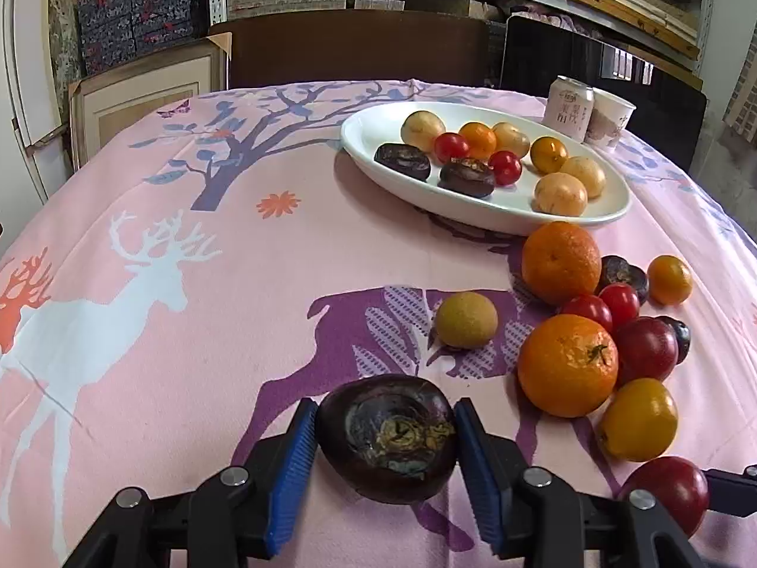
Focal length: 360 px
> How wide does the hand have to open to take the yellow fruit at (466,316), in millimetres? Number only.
29
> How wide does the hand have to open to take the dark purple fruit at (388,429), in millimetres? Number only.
43
